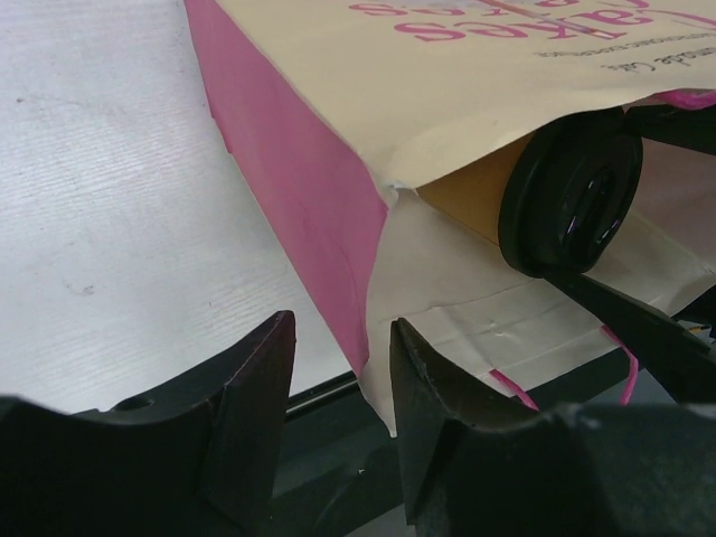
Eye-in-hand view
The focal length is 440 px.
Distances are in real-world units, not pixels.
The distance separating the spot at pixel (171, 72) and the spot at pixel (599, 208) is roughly 29.0 cm.
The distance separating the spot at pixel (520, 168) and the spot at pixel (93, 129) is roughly 27.9 cm.
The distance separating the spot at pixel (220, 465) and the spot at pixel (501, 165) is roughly 17.1 cm.
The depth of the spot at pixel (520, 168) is 18.8 cm.
